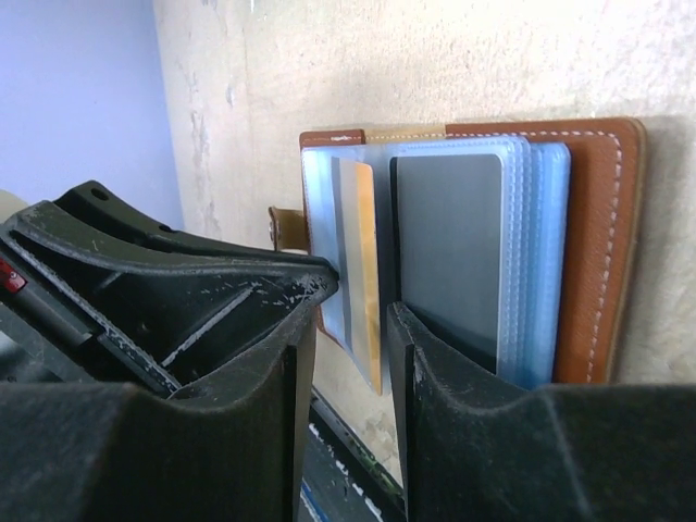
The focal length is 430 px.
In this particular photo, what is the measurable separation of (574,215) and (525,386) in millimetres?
43

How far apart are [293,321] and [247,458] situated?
0.07 metres

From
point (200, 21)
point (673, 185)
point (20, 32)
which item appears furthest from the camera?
point (20, 32)

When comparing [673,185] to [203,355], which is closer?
[673,185]

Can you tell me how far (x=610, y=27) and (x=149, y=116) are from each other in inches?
25.74

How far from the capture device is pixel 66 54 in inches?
21.57

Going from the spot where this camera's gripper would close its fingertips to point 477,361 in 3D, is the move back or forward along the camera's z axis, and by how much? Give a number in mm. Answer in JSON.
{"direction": "back", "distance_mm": 36}

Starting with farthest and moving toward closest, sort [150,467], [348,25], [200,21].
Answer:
[200,21], [348,25], [150,467]

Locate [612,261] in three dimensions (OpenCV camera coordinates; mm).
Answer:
(52, -1, 86)

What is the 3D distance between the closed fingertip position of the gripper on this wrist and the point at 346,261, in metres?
0.03

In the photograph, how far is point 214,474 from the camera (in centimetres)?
5.3

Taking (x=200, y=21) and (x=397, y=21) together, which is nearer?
(x=397, y=21)

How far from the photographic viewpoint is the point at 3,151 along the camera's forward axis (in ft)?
1.77

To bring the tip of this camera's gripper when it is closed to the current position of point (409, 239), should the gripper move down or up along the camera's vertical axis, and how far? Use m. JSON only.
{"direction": "up", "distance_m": 0.024}

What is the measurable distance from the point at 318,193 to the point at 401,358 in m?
0.11

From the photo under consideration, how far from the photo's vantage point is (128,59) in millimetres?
581

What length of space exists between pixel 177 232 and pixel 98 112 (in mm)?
506

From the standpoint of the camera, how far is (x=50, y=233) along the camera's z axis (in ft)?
0.50

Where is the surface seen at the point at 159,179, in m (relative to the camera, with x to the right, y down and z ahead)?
(-0.295, -0.131, 0.638)

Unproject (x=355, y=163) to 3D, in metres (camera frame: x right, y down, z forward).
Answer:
(0.000, -0.037, 0.153)

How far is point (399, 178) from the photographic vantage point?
13.4 centimetres

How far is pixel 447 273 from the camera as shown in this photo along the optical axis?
12.0 centimetres

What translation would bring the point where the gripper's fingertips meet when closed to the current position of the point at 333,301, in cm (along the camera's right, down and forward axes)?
(-0.9, 0.0, 4.9)

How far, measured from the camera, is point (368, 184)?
0.14 metres

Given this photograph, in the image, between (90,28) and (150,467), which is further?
(90,28)

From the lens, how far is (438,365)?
89mm

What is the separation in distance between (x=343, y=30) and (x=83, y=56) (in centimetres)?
55.8
